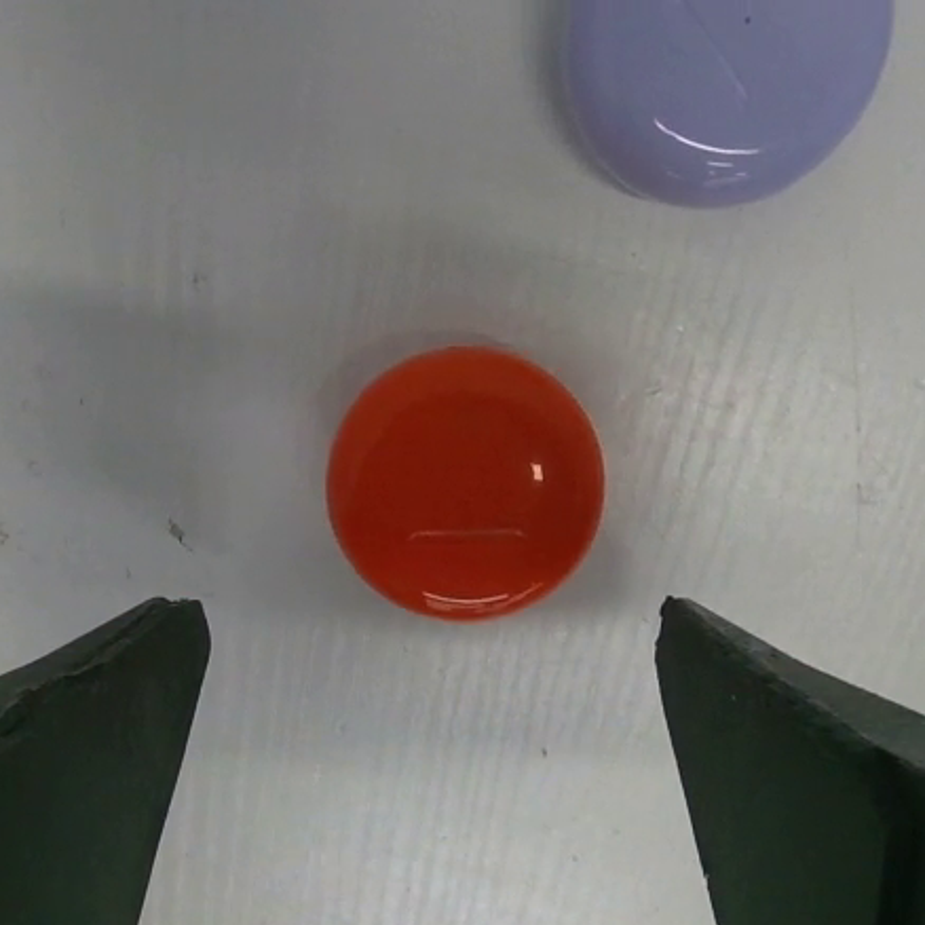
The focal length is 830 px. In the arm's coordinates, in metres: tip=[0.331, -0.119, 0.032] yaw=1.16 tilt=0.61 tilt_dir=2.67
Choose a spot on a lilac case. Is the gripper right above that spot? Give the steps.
Lilac case: at (729, 87)
Spot straight below the gripper: (423, 615)
Gap right in the picture: about 0.045 m
Gap up in the picture: about 0.086 m
Picture right, in the arm's axes = (cos(yaw), sin(yaw)) = (cos(1.16), sin(1.16)) = (0.399, 0.917)
Picture up, in the arm's axes = (-sin(yaw), cos(yaw)) = (-0.917, 0.399)
Move = gap right * picture right + gap up * picture up = 0.045 * (0.399, 0.917) + 0.086 * (-0.917, 0.399) = (-0.061, 0.076) m
New position = tip + move = (0.331, -0.119) + (-0.061, 0.076) = (0.270, -0.043) m
Distance to move = sqrt((-0.061)^2 + 0.076^2) = 0.097 m
Lined up (within 0.02 m)? 0.097 >= 0.02, so no
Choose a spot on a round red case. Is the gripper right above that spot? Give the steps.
Round red case: at (465, 482)
Spot straight below the gripper: (423, 615)
Gap right in the picture: about 0.006 m
Gap up in the picture: about 0.026 m
Picture right, in the arm's axes = (cos(yaw), sin(yaw)) = (cos(1.16), sin(1.16)) = (0.399, 0.917)
Picture up, in the arm's axes = (-sin(yaw), cos(yaw)) = (-0.917, 0.399)
Move = gap right * picture right + gap up * picture up = 0.006 * (0.399, 0.917) + 0.026 * (-0.917, 0.399) = (-0.021, 0.016) m
New position = tip + move = (0.331, -0.119) + (-0.021, 0.016) = (0.310, -0.103) m
Distance to move = sqrt((-0.021)^2 + 0.016^2) = 0.026 m
Lined up (within 0.02 m)? 0.026 >= 0.02, so no
